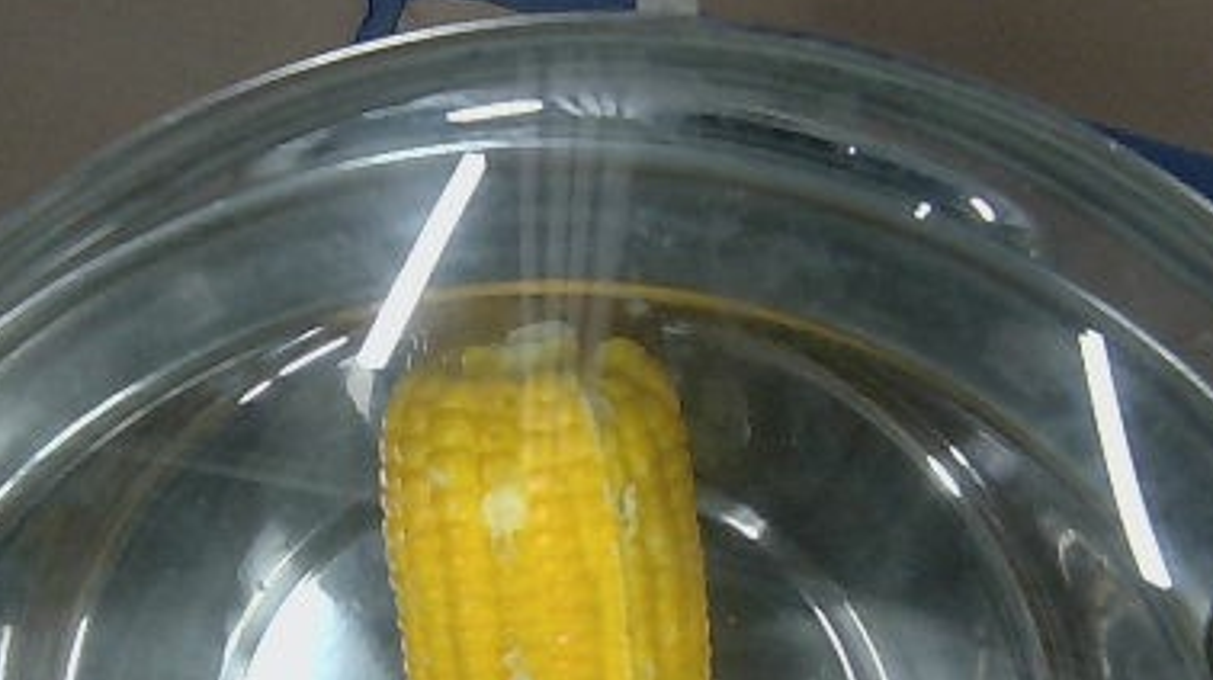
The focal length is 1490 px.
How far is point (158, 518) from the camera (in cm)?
25.3
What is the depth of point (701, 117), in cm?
18.8
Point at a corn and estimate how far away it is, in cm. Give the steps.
Pixel: (543, 553)
Endpoints: (398, 603), (702, 573)
Apparent size = √((702 - 398)² + (603 - 573)²) = 305 px
Physical size ≈ 4.9 cm
Distance = focal length × physical size / apparent size = 1490 × 4.9 / 305 = 23.9 cm
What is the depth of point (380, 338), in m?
0.21
